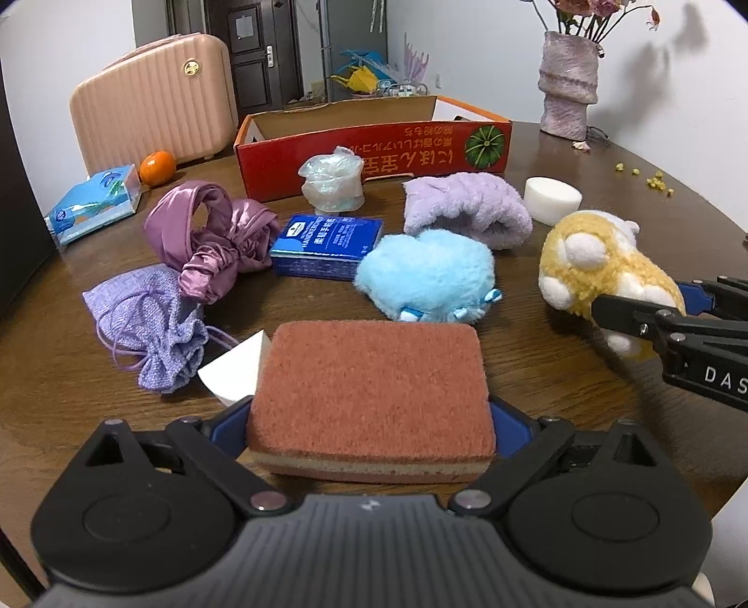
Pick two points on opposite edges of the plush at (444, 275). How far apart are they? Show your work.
Actual size ≈ 8.4 cm
Opposite edges: (356, 272), (494, 277)
Size in pixels = √((494 − 356)² + (277 − 272)²) = 138 px
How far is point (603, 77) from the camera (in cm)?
59.7
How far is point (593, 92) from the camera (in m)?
0.510
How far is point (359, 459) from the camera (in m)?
0.117
